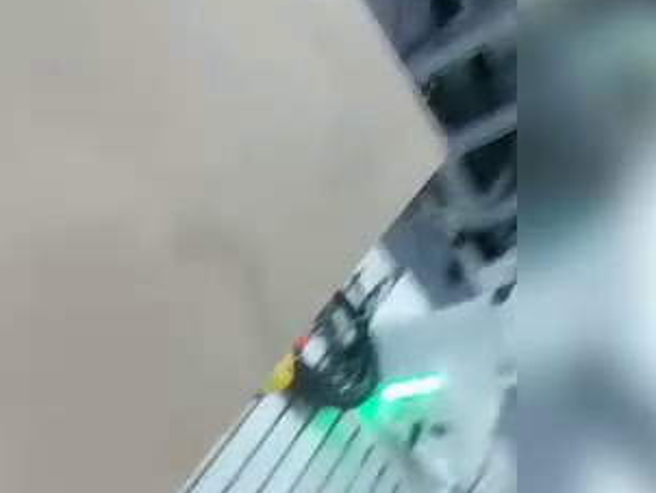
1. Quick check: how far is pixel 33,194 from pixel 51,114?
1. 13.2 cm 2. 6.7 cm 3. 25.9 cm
2
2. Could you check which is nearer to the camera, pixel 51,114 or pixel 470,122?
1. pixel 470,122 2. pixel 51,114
2
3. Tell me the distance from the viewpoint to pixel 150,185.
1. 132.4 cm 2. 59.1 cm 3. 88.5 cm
2
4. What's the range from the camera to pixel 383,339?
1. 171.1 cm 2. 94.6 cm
2
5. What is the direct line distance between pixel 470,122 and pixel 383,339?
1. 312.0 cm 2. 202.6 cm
2
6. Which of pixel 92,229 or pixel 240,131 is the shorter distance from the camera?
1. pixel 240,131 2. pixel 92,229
2
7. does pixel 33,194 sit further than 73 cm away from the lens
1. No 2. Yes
1
